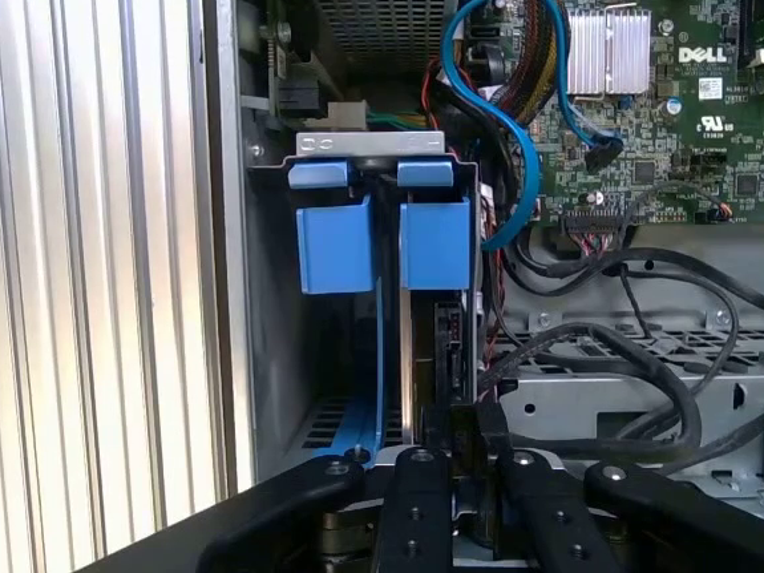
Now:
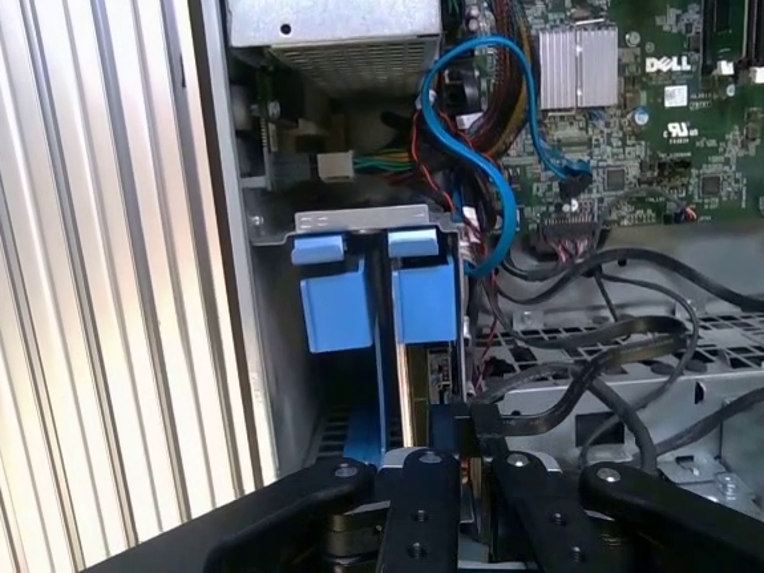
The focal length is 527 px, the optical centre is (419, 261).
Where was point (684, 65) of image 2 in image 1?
[720, 57]
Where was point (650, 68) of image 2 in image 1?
[683, 58]
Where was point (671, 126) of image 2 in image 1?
[705, 120]
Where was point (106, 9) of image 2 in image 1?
out of view
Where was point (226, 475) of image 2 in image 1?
[208, 477]
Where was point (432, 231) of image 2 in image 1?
[447, 163]
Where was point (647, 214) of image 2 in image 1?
[678, 212]
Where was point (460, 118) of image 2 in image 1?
[481, 89]
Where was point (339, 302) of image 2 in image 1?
[339, 238]
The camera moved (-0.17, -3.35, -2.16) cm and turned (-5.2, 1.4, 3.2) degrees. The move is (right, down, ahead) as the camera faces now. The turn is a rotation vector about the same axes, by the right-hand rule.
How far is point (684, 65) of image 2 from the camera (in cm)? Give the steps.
In image 1: (720, 57)
Lens distortion: small
With the camera's turn undone = (720, 57) rotated by (5.2, -1.4, -3.2) degrees = (702, -14)
Parallax in y = -14 - 65 = -79 px
Pixels from centre = -14 - 261 = -275 px
Depth = (focal length * move down - pixels from centre * move ahead) / parallax = (527 * (-3.35) - (-275) * (-2.16)) / (-79) = (-1765.45 - 594) / (-79) = -2359.45 / (-79) = 29.9 cm
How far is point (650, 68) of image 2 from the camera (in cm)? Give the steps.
In image 1: (683, 58)
Lens distortion: small
With the camera's turn undone = (683, 58) rotated by (5.2, -1.4, -3.2) degrees = (664, -11)
Parallax in y = -11 - 68 = -79 px
Pixels from centre = -11 - 261 = -272 px
Depth = (focal length * move down - pixels from centre * move ahead) / parallax = (527 * (-3.35) - (-272) * (-2.16)) / (-79) = (-1765.45 - 587.52) / (-79) = -2352.97 / (-79) = 29.8 cm
